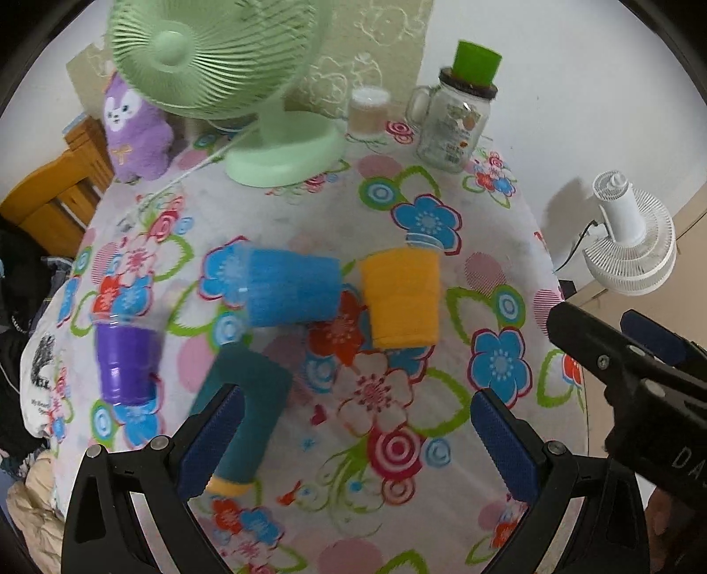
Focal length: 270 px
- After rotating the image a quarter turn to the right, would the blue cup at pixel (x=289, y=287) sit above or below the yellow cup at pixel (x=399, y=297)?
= above
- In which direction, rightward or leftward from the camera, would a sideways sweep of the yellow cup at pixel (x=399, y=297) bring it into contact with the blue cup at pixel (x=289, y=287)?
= leftward
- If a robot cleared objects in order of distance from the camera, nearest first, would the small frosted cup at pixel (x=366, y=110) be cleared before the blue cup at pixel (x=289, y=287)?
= no
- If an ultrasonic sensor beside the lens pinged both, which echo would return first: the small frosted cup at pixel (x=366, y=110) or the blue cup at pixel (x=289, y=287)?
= the blue cup
